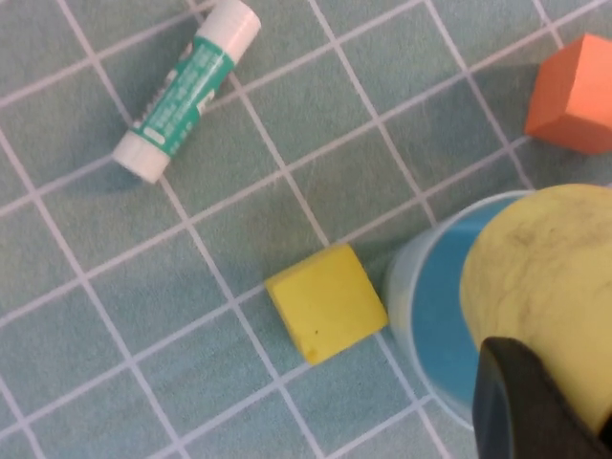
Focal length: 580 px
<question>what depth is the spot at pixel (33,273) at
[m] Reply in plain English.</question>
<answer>The spot at pixel (33,273) lies at roughly 0.247 m from the camera.</answer>
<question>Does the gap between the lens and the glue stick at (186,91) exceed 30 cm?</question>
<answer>No</answer>
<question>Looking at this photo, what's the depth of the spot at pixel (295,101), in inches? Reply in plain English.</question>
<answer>In this image, the depth of the spot at pixel (295,101) is roughly 10.7 in.</answer>
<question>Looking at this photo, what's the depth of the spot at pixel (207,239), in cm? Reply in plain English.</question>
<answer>In camera coordinates, the spot at pixel (207,239) has a depth of 25.9 cm.</answer>
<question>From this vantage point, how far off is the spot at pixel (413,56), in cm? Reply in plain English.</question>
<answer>The z-distance from the camera to the spot at pixel (413,56) is 28.2 cm.</answer>
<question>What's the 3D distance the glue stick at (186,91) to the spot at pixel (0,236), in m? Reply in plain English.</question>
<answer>distance from the glue stick at (186,91) to the spot at pixel (0,236) is roughly 0.099 m</answer>
